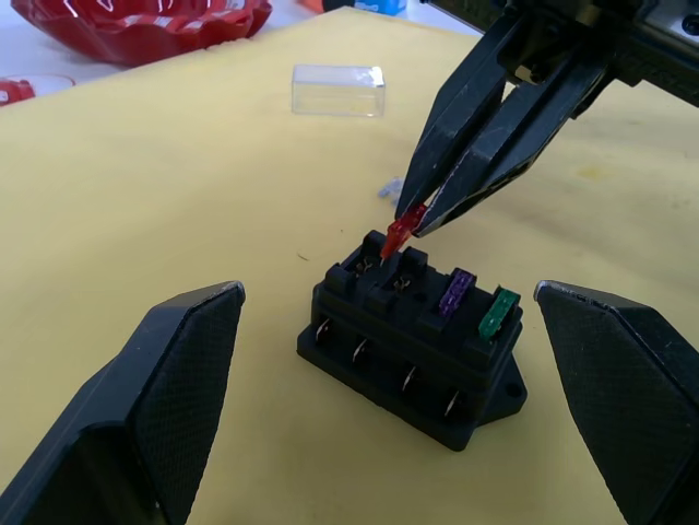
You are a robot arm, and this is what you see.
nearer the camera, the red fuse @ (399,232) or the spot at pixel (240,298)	spot at pixel (240,298)
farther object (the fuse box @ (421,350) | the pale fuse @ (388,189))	pale fuse
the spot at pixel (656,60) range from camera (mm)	119
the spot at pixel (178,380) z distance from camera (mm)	67
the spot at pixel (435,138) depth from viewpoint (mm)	131
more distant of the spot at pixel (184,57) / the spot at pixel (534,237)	spot at pixel (184,57)
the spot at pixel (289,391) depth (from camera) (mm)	141
